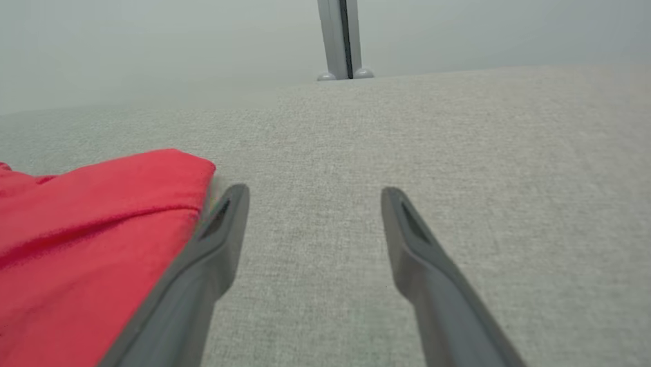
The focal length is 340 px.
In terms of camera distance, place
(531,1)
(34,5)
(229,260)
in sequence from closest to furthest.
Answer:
1. (229,260)
2. (531,1)
3. (34,5)

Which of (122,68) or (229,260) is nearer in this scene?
(229,260)

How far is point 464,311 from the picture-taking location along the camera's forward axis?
0.228 feet

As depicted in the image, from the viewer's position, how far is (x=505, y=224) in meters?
0.178

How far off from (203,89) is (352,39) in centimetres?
32.3

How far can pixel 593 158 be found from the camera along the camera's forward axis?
206mm

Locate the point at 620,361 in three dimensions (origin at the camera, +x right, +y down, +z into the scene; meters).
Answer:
(0.111, 0.067, 0.125)

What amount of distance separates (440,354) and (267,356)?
0.099m

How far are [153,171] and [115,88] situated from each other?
0.666m

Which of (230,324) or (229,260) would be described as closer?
(229,260)

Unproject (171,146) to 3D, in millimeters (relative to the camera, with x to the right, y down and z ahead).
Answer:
(-131, -32, 285)

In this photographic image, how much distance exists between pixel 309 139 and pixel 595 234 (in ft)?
0.602

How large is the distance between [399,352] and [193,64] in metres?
0.673

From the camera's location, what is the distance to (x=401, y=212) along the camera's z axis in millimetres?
98

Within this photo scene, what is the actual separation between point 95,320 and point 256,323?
69 mm

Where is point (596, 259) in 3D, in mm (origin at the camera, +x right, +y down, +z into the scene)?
(126, 35, 156)

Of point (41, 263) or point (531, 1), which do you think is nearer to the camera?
point (41, 263)

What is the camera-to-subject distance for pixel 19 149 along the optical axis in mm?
352

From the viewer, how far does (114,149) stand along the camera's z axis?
0.301m

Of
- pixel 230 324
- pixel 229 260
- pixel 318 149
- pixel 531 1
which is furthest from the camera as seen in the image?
pixel 531 1

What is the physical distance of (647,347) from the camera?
0.127 metres

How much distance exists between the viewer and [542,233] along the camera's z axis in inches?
6.69

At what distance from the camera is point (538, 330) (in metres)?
0.137
